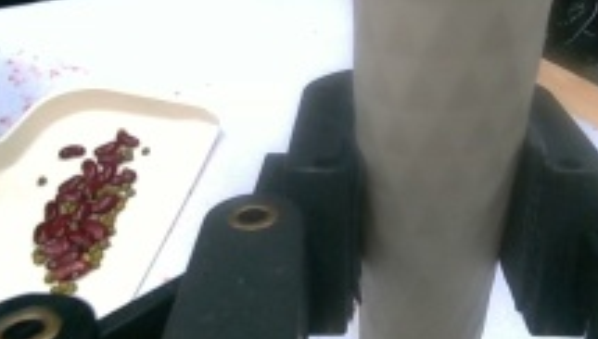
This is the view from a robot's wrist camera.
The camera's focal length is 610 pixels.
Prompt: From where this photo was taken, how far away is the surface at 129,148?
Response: 37.5 cm.

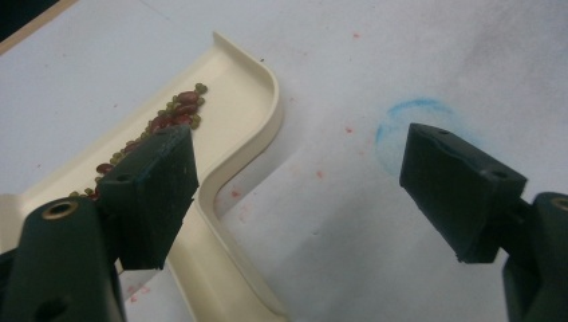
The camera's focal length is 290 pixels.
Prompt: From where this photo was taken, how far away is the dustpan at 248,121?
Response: 17.5 cm.

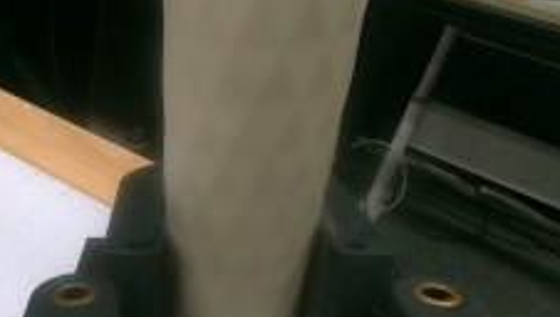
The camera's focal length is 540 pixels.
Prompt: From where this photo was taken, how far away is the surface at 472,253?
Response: 164.0 cm.

